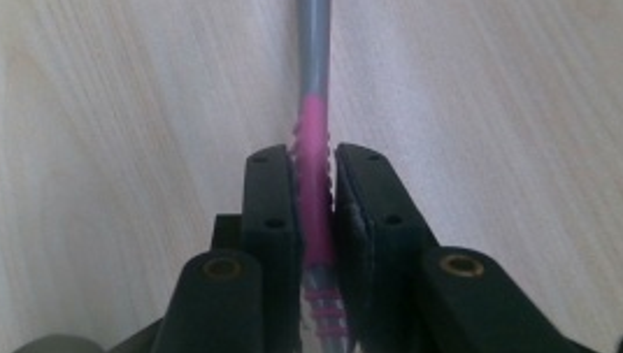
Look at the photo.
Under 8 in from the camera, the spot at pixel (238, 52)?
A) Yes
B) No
A
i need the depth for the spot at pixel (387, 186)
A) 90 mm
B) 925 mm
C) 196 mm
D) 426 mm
A
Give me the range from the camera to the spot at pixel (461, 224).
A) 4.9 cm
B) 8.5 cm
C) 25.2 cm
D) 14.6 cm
D
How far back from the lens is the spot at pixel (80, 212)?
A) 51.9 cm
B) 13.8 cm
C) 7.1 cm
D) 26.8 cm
B
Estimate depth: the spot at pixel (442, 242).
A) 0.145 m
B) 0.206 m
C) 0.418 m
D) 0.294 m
A
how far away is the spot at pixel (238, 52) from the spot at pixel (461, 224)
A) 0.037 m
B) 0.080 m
B
